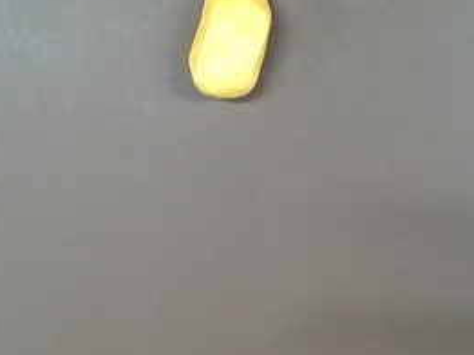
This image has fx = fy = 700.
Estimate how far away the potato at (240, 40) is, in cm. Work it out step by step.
Actual span ≈ 5.7 cm
Opposite edges: (196, 29), (266, 48)
Apparent span = √((266 - 196)² + (48 - 29)²) = 73 px
Depth = focal length · actual span / apparent span = 700 · 5.7 / 73 = 54.7 cm
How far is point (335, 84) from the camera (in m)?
0.595
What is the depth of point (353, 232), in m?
0.623
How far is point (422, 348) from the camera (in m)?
0.647
